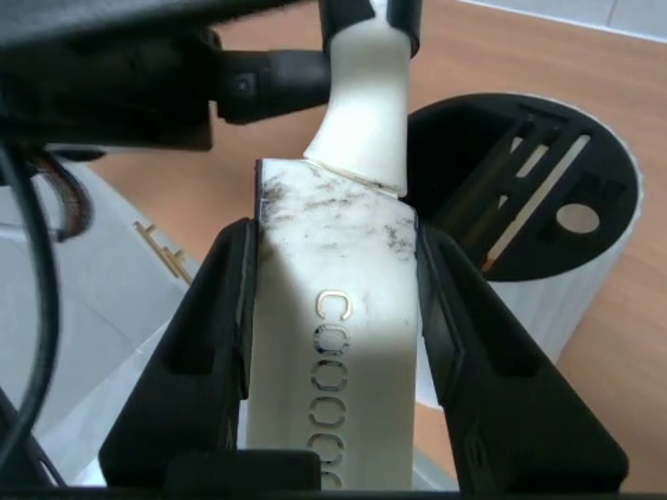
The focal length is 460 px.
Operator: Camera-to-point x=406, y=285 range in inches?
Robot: 4.9 inches
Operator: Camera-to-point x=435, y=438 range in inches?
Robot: 14.4 inches
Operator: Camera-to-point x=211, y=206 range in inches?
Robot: 23.5 inches
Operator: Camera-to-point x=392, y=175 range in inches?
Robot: 5.1 inches
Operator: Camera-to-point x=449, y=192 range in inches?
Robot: 11.8 inches
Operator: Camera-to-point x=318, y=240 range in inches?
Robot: 5.0 inches
